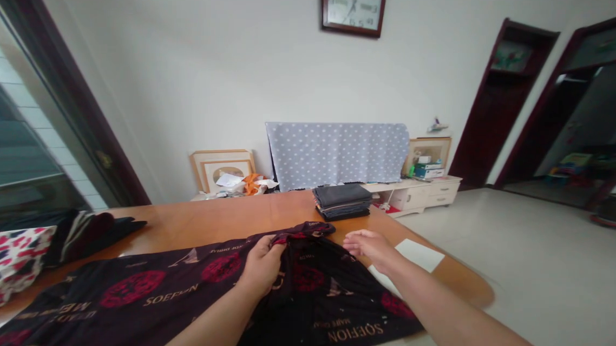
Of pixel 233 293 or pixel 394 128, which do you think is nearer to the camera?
pixel 233 293

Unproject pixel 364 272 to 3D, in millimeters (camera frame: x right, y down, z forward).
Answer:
(130, 303, 366)

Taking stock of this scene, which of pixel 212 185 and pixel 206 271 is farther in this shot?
pixel 212 185

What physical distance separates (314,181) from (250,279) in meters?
1.30

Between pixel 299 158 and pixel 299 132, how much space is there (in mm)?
266

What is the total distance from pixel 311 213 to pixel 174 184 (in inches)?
62.48

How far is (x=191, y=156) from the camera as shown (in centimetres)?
155.9

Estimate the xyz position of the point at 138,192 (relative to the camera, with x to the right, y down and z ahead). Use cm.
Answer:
(-130.2, 20.7, 139.4)

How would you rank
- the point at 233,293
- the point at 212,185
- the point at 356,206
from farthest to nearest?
the point at 212,185, the point at 356,206, the point at 233,293

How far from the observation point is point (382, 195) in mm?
2094

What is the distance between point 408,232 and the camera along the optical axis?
527mm

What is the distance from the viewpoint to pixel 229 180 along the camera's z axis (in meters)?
1.58

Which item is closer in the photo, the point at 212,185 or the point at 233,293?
the point at 233,293

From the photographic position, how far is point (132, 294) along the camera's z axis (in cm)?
35.2

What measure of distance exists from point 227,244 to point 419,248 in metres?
0.55

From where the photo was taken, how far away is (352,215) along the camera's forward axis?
0.65 m

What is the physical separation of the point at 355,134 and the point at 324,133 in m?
0.28

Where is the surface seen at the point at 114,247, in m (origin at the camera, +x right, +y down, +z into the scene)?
(-0.579, 0.301, 0.530)

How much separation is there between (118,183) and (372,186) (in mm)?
2041

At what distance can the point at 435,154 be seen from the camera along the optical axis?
2.01m

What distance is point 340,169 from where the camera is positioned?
160.0cm

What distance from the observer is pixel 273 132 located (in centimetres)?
132.8

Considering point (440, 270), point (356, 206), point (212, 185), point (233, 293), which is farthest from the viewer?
point (212, 185)
